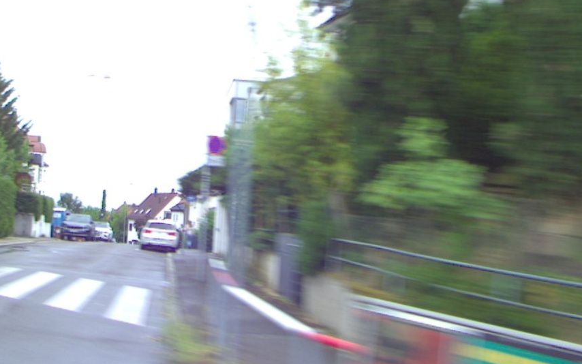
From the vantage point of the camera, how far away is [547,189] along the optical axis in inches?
261

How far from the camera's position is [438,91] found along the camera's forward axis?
7.70 metres

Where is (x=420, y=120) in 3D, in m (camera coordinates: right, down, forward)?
(1.34, -0.63, 7.67)

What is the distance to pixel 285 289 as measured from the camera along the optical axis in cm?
1188

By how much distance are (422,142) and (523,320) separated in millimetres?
2475

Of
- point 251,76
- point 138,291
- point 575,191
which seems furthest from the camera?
point 138,291

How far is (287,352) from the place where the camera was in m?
7.34

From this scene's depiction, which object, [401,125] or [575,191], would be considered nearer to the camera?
[575,191]

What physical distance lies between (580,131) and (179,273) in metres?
12.6

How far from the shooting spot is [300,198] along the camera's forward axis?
1185 centimetres

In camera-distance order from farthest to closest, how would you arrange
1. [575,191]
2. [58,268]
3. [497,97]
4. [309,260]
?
[58,268]
[309,260]
[497,97]
[575,191]

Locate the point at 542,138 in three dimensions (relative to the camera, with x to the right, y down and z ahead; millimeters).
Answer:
(2221, -356, 6656)

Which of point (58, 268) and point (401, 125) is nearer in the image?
point (401, 125)

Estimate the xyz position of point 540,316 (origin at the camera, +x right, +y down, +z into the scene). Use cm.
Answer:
(187, 101, 557)

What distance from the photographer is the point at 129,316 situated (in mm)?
9749

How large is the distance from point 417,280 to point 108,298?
686 centimetres

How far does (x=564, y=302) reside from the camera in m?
5.57

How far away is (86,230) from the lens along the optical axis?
129ft

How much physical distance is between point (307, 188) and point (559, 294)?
7.25 meters

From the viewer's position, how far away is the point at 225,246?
2409 cm

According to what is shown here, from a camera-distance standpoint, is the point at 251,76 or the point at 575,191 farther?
the point at 575,191

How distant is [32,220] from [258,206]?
25.0 metres

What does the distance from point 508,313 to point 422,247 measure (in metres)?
1.34
